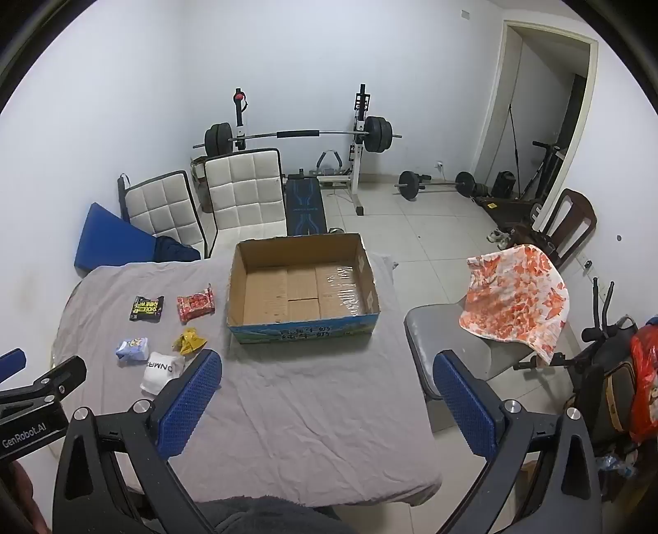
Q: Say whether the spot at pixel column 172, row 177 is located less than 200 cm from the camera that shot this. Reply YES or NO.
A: YES
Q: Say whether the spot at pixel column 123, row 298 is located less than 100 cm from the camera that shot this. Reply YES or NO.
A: YES
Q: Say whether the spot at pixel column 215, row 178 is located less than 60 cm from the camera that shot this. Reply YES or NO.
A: NO
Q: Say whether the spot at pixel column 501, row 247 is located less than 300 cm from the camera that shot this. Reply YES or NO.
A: YES
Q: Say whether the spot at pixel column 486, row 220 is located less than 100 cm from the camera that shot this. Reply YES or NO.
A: NO
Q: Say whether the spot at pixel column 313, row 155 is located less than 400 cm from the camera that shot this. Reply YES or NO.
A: YES
